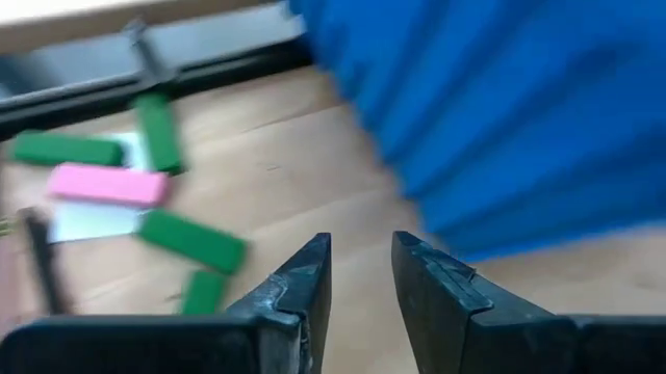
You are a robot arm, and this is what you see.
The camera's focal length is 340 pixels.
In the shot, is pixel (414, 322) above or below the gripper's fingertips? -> below
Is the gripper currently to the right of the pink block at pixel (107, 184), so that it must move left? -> yes
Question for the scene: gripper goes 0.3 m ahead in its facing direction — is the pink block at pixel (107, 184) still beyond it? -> no
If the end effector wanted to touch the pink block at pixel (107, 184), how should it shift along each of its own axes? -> left by 0.174 m, then down by 0.023 m, then forward by 0.130 m
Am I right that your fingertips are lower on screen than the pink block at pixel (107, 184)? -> yes
